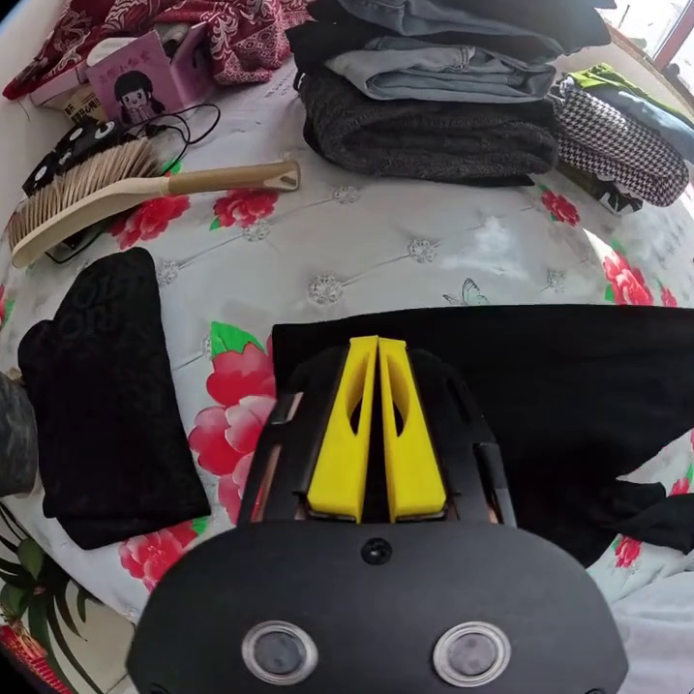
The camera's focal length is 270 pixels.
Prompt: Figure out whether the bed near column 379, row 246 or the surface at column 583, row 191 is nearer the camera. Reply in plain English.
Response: The bed near column 379, row 246, it seems.

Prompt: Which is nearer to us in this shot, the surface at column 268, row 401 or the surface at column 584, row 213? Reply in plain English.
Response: It looks like the surface at column 268, row 401 is nearer.

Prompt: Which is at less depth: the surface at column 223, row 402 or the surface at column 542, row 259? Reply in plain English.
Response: The surface at column 223, row 402 sits closer.

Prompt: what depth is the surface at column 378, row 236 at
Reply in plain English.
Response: Its depth is about 0.29 meters.

